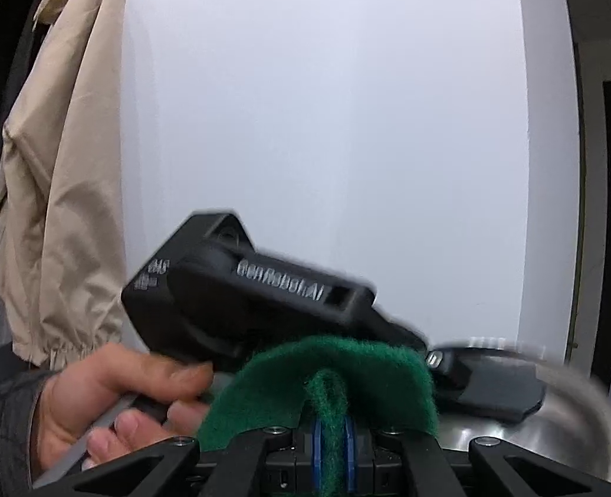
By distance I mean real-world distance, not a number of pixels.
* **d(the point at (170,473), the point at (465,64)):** 29.6 in
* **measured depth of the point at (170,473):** 2.6 in
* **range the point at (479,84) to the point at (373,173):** 10.0 in
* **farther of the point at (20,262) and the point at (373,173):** the point at (373,173)
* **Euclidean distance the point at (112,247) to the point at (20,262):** 4.9 in
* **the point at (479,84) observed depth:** 25.5 in
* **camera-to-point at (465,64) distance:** 26.2 in
